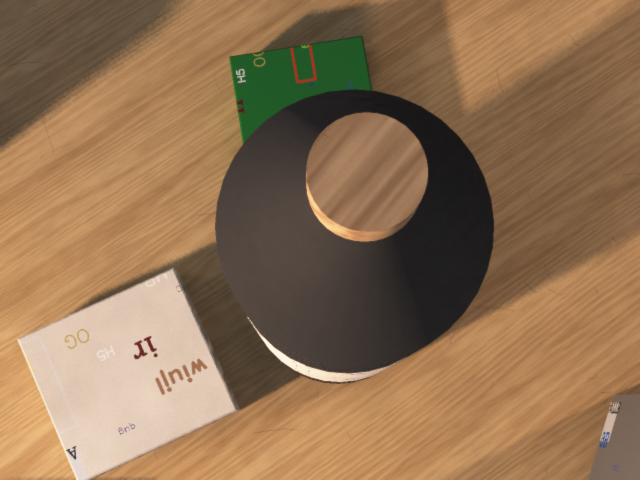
The distance of the bottle at (x=353, y=232) from the box at (x=128, y=375) is about 30 cm.
Ranking the bottle at (x=353, y=232) and pixel (x=248, y=207) by depth, the farther comes out as pixel (x=248, y=207).
The camera is separated from the box at (x=128, y=375) by 55 cm.
In this image, the depth of pixel (x=225, y=287) is roughly 58 cm.
From the look of it, pixel (x=335, y=253) is 30 cm from the camera.
The distance from pixel (x=248, y=158) to pixel (x=330, y=117) is 3 cm.
